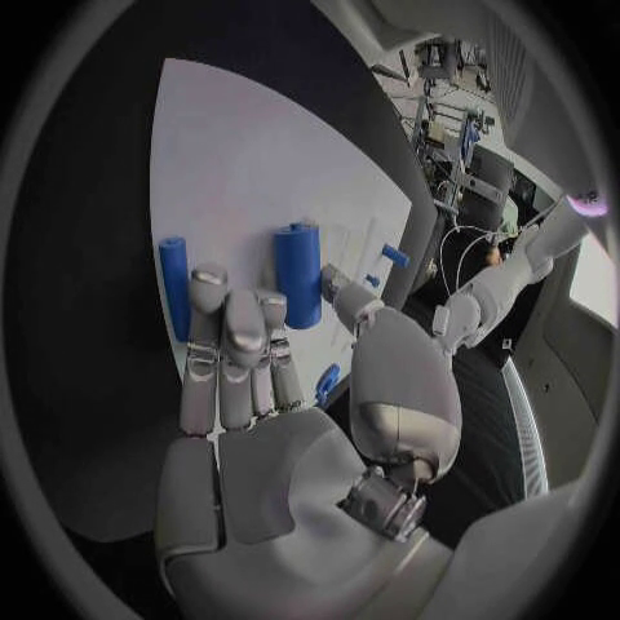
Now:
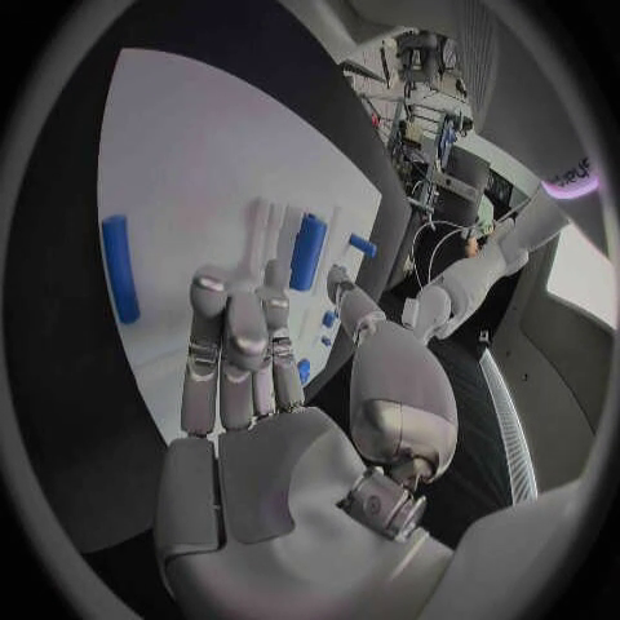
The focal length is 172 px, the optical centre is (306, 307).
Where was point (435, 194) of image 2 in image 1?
[460, 195]
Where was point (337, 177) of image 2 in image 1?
[373, 190]
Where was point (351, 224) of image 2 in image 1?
[384, 234]
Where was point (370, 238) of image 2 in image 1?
[399, 246]
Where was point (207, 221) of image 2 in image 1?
[255, 238]
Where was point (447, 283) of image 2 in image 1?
[477, 291]
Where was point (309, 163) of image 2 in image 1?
[348, 178]
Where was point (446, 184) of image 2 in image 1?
[470, 185]
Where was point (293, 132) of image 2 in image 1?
[335, 148]
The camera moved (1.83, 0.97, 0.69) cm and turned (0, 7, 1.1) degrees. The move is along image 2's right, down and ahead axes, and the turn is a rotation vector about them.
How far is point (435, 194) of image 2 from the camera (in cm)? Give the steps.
Match in image 1: (460, 195)
Lens distortion: too large to triangulate
Depth by eye ≈ 94.1 cm
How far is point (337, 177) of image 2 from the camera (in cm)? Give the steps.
Match in image 1: (373, 190)
Lens distortion: too large to triangulate
Depth by eye ≈ 18.5 cm
